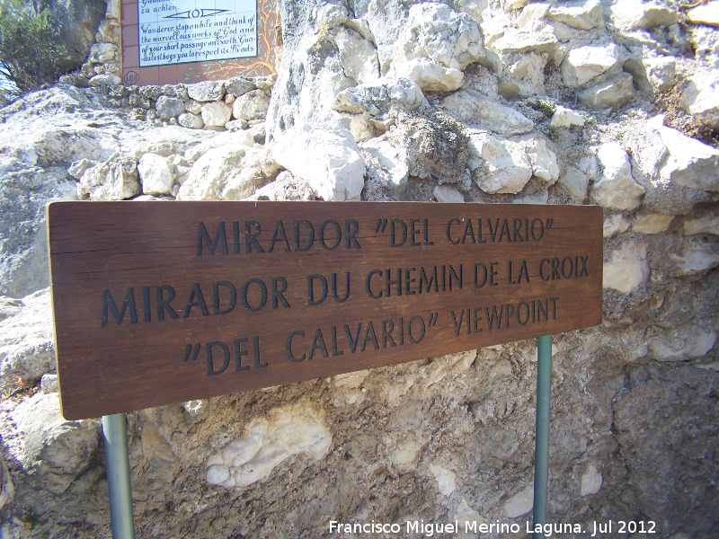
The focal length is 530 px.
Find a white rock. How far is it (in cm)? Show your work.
Position in the image: (271, 445)
Edge pixels: (206, 477), (323, 419)
Apparent size = √((323 − 206)² + (477 − 419)²) = 131 px
Real size ≈ 34.6 cm
Distance from the camera = focal length × real size ÷ apparent size = 530 × 34.6 ÷ 131 = 140.0 cm
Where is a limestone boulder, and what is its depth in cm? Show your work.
Position in the image: (54, 443)
Edge pixels: (31, 397), (73, 481)
Apparent size = √((73 − 31)² + (481 − 397)²) = 94 px
Real size ≈ 20.8 cm
Distance from the camera = focal length × real size ÷ apparent size = 530 × 20.8 ÷ 94 = 117.3 cm
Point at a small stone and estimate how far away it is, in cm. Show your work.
Position in the image: (616, 180)
Edge pixels: (609, 142), (622, 209)
Apparent size = √((622 − 609)² + (209 − 142)²) = 68 px
Real size ≈ 22.6 cm
Distance from the camera = focal length × real size ÷ apparent size = 530 × 22.6 ÷ 68 = 176.1 cm
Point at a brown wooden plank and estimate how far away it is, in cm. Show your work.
Position in the image: (286, 269)
Edge pixels: (57, 313), (600, 264)
Apparent size = √((600 − 57)² + (313 − 264)²) = 545 px
Real size ≈ 108.4 cm
Distance from the camera = focal length × real size ÷ apparent size = 530 × 108.4 ÷ 545 = 105.4 cm
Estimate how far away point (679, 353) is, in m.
1.903
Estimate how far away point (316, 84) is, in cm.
205.8
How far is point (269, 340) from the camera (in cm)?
105.1
